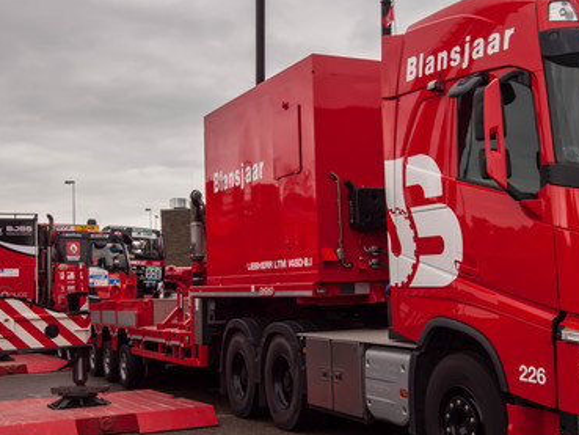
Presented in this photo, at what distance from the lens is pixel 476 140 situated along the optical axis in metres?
5.44

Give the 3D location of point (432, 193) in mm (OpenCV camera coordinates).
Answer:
(1032, -170, 5926)

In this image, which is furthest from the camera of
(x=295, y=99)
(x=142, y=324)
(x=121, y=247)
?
(x=121, y=247)

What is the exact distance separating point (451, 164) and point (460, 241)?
550 millimetres

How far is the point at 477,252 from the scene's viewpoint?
5414 mm

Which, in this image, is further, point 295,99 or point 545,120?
point 295,99

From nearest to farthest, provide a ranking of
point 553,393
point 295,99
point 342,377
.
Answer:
point 553,393
point 342,377
point 295,99

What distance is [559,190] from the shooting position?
4719 millimetres

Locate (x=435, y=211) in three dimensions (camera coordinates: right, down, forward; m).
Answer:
(1.05, -0.05, 5.90)

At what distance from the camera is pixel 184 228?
3241cm

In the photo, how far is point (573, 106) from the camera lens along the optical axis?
484 centimetres

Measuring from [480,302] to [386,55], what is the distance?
7.62 feet

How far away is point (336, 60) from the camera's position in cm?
823

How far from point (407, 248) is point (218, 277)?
175 inches

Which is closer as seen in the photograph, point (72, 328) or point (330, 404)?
point (330, 404)

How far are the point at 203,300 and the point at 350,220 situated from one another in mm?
3036

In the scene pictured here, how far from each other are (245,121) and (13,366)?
28.9 feet

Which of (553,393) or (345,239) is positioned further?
(345,239)

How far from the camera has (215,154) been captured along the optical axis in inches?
413

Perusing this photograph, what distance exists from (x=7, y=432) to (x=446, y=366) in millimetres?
4396

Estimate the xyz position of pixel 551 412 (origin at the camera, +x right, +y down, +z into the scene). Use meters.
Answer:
(1.57, 1.17, 4.87)

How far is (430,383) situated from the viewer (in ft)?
19.1

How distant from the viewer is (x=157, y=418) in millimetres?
8489
